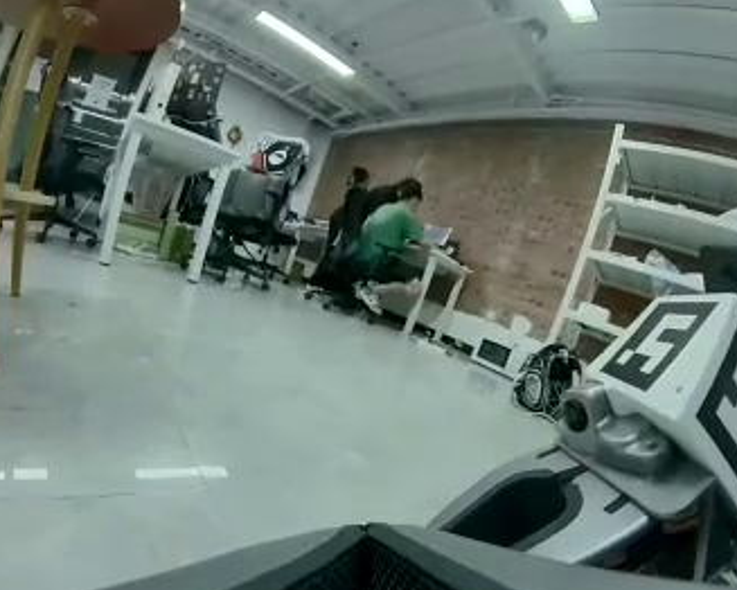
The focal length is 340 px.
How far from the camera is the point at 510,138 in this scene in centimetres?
348.9

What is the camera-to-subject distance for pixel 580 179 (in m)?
2.876

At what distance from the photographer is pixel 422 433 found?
78.5 cm

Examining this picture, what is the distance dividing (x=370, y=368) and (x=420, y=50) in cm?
378.2

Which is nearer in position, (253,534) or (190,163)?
(253,534)

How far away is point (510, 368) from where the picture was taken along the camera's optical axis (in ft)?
8.266

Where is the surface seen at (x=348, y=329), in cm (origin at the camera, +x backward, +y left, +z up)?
(-205.9, 12.3, -21.0)

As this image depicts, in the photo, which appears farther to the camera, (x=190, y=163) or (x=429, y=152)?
(x=429, y=152)

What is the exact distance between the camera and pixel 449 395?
4.258 feet

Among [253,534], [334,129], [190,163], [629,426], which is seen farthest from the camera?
[334,129]

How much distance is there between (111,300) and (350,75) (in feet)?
13.451

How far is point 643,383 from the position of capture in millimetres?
119

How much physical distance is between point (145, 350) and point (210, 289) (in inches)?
47.89

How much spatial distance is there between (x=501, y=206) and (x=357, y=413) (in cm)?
319.7

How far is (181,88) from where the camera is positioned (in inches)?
64.89

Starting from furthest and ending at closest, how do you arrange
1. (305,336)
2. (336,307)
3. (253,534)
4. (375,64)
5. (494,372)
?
(375,64) > (336,307) > (494,372) > (305,336) > (253,534)

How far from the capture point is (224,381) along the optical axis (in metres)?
0.677

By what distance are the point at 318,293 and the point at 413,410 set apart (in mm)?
2307

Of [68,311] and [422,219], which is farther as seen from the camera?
[422,219]

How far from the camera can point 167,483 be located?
1.052 ft

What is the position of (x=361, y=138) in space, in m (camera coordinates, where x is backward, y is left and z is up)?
(-5.336, 0.094, 2.496)

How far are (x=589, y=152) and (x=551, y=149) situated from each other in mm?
384

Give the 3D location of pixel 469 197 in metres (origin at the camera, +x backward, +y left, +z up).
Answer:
(-3.689, -1.098, 1.088)
